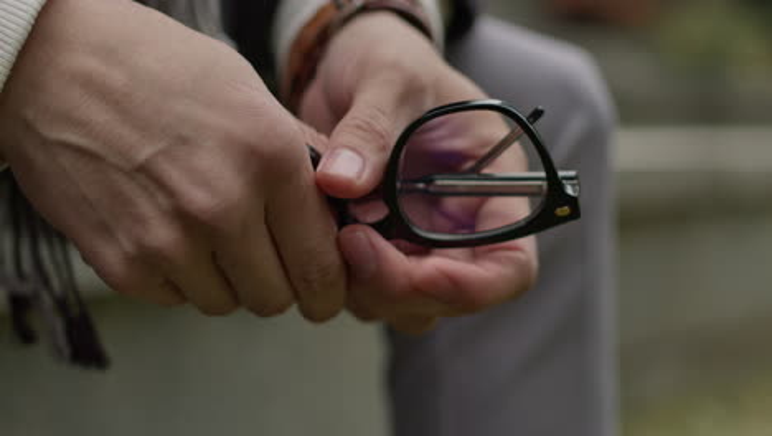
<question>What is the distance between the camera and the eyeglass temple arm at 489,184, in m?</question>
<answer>0.453 m</answer>
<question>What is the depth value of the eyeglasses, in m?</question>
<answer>0.458 m</answer>
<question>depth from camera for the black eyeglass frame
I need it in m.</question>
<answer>0.440 m</answer>
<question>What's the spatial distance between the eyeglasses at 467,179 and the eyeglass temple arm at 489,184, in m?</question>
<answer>0.009 m</answer>
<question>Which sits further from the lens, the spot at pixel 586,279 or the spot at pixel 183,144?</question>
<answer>the spot at pixel 586,279</answer>
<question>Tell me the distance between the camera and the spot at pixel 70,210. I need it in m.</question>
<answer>0.416 m</answer>
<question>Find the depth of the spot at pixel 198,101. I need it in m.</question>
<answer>0.405 m</answer>
